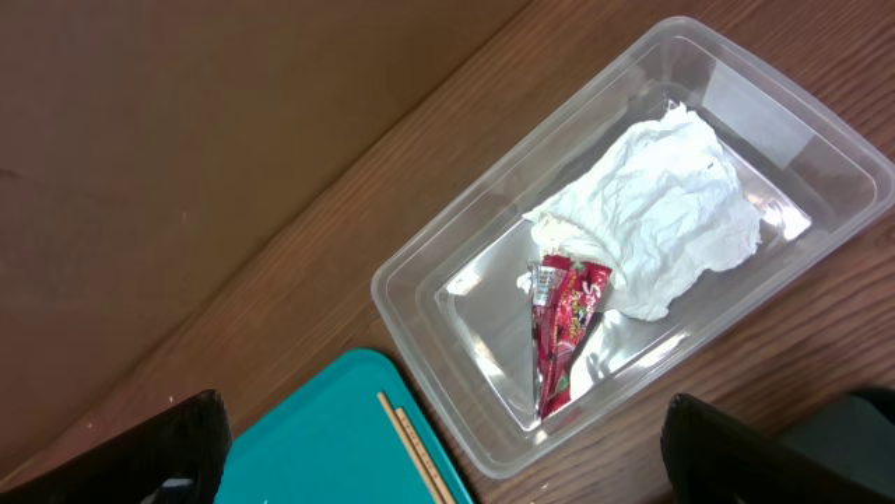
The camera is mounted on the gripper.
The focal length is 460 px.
**Please estimate the fingertips' distance from the teal tray near (322,454). Use m.**
0.447 m from the fingertips.

**Sideways, where's the red wrapper near (569,282) compared to the fingertips in m?**
Close to 0.100 m to the right.

**How much more forward travel do the fingers need to be level with the red wrapper near (569,282) in m?**
0.250 m along the approach axis.

